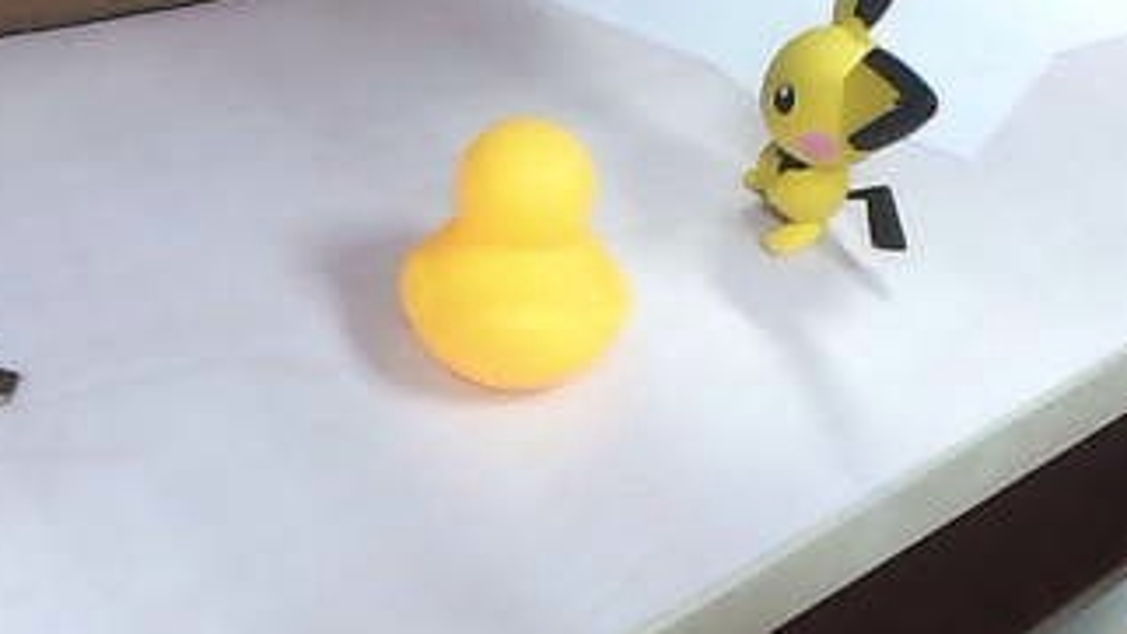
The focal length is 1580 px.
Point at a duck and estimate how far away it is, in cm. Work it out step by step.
Pixel: (512, 295)
Opposite edges: (468, 376), (590, 154)
Size in pixels = √((590 − 468)² + (376 − 154)²) = 253 px
True size ≈ 4.8 cm
Distance = focal length × true size ÷ size in pixels = 1580 × 4.8 ÷ 253 = 30.0 cm
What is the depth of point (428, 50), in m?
0.414
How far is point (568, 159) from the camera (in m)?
0.304
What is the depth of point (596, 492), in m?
0.290
